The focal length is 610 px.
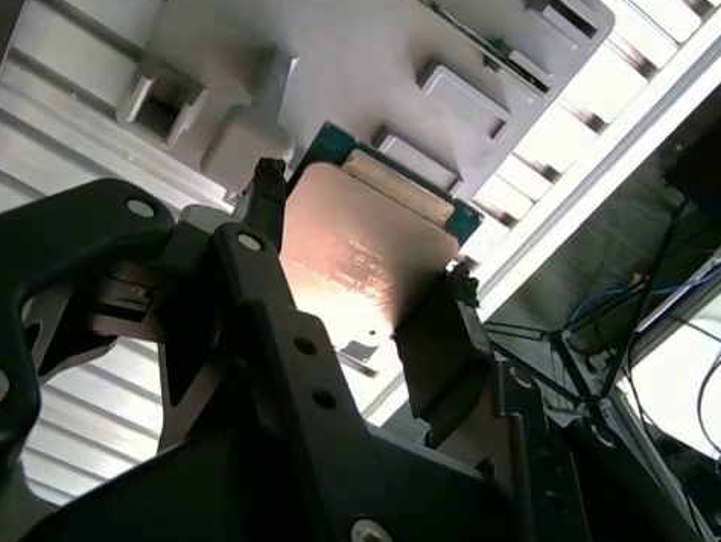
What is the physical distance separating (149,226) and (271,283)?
0.074ft

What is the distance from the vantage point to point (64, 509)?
5.7 centimetres

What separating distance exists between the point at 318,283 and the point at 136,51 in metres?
0.266

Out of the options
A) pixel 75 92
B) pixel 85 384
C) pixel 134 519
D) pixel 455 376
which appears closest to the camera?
pixel 134 519

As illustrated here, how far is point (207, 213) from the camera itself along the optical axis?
0.120 m

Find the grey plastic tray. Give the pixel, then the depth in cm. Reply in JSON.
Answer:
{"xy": [266, 22], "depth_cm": 33.8}

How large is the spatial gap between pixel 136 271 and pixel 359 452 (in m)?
0.050

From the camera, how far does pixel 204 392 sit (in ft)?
0.307

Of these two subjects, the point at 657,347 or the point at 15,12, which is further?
the point at 657,347

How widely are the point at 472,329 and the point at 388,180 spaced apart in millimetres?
38

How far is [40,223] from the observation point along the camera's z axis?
8.6 cm

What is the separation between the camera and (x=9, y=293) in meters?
0.072

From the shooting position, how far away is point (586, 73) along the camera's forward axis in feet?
1.218

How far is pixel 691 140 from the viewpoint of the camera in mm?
1302

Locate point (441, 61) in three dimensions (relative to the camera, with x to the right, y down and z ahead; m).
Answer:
(0.046, -0.120, 0.355)

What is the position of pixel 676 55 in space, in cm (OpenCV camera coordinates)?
(18.4, -12.6, 37.1)

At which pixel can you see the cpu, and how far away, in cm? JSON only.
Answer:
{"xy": [356, 233], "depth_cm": 14.2}

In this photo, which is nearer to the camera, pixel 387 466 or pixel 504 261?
pixel 387 466

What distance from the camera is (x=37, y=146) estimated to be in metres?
0.371
